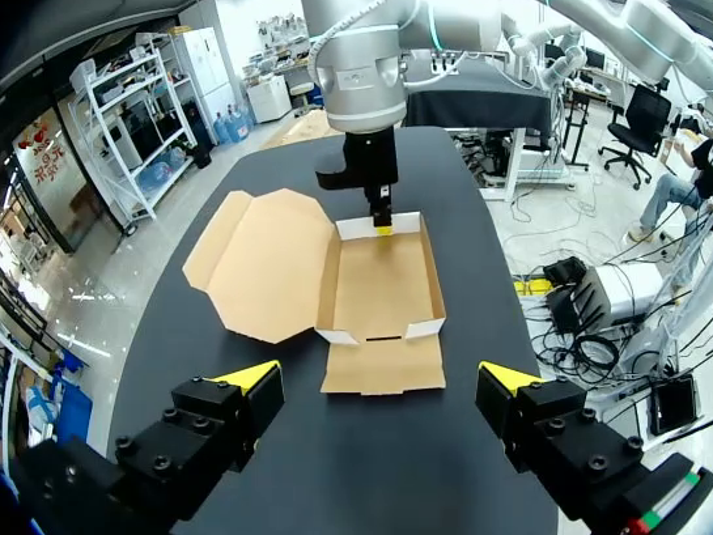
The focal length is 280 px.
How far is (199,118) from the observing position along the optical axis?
3.085 m

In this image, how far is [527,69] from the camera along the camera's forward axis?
1.277m

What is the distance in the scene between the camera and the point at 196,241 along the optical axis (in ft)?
1.871

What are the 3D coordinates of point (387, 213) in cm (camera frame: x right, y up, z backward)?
(4.6, 7.9, -40.1)

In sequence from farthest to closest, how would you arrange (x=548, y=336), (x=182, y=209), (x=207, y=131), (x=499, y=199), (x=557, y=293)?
1. (x=207, y=131)
2. (x=182, y=209)
3. (x=499, y=199)
4. (x=557, y=293)
5. (x=548, y=336)

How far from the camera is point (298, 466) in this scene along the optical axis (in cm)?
25.3

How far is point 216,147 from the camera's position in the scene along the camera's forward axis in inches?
135.05

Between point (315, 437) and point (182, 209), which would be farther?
point (182, 209)

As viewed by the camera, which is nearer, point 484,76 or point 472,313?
point 472,313

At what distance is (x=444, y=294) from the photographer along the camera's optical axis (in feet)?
1.200

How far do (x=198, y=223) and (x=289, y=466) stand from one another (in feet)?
1.970

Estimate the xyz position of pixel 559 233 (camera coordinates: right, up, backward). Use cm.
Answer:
(121.5, 21.0, -133.4)

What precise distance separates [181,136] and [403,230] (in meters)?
3.768

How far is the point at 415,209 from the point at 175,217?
264.1 cm

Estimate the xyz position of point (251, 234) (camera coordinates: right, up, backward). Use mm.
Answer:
(-147, 45, -366)

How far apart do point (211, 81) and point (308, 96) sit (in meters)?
1.549

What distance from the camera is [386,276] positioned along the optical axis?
40.4 centimetres

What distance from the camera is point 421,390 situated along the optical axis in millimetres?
290

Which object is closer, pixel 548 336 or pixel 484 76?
pixel 548 336

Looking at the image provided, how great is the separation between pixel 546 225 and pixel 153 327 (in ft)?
6.122

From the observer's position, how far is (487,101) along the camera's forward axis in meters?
1.027

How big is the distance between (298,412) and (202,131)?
418.2cm

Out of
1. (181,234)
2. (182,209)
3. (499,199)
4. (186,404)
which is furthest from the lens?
(182,209)
